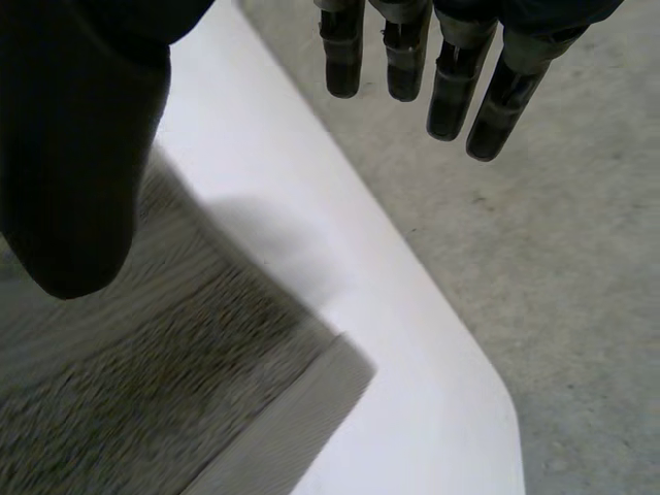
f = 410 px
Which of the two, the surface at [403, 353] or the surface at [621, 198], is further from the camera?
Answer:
The surface at [621, 198]
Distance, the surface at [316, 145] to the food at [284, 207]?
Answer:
Not in the image
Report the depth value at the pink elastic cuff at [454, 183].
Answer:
Pink elastic cuff not visible
